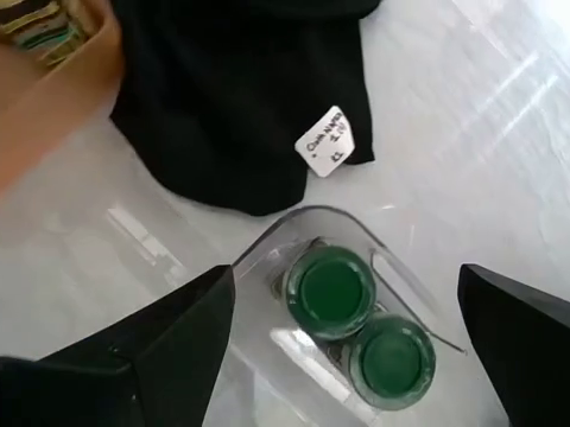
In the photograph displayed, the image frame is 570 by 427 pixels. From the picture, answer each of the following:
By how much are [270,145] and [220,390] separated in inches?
7.21

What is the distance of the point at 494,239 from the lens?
0.32 m

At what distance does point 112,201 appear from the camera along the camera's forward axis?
291mm

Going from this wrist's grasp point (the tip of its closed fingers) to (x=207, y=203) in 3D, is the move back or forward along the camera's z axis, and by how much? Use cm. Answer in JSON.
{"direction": "forward", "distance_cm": 16.8}

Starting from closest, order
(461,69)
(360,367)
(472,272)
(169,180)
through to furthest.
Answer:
(472,272), (360,367), (169,180), (461,69)

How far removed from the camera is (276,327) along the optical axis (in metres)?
0.29

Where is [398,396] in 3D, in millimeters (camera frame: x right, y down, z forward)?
(54, 88, 180)

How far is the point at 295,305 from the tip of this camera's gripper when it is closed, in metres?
0.08

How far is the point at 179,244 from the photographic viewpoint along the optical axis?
29.2cm

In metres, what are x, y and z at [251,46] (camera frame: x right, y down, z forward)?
(-0.024, -0.122, 0.284)

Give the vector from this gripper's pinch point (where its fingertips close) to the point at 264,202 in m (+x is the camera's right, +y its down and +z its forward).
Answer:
(-0.033, -0.027, 0.175)

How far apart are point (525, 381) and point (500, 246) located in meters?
0.28

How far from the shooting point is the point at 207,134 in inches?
11.11

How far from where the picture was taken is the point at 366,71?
323mm

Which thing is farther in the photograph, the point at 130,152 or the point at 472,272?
the point at 130,152

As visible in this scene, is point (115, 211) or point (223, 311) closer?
point (223, 311)

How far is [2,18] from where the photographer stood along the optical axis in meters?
0.20

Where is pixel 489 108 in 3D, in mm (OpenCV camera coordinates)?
(183, -94, 331)

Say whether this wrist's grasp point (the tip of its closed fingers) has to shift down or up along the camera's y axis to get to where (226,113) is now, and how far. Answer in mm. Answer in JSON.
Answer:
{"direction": "up", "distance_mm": 91}

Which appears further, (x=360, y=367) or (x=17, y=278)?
(x=17, y=278)

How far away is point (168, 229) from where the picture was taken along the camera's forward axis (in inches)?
11.51

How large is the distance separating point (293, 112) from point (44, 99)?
161mm

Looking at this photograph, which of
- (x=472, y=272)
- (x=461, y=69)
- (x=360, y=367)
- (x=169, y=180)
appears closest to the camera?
(x=472, y=272)

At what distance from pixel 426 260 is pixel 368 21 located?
8.28 inches

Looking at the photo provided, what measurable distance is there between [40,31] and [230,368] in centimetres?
24.2

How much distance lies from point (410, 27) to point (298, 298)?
0.27m

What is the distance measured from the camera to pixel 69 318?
0.915 feet
